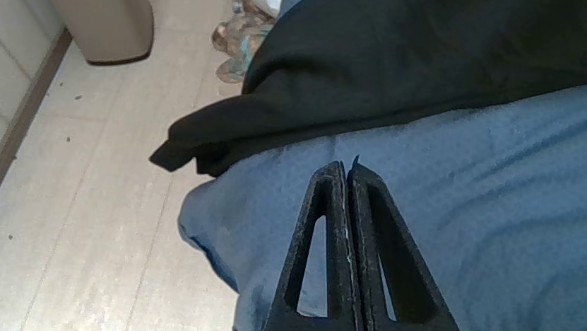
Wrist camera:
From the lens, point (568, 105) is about 36.4 cm away.
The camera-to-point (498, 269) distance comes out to 36.1 cm.
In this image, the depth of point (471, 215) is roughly 35.2 cm.
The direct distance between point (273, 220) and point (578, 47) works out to 29.1 cm.
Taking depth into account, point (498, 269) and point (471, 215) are 5.3 cm apart.
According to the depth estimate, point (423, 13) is 40.4 cm from the camera.
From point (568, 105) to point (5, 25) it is 88.5 cm.
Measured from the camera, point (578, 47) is 37.6 cm away.
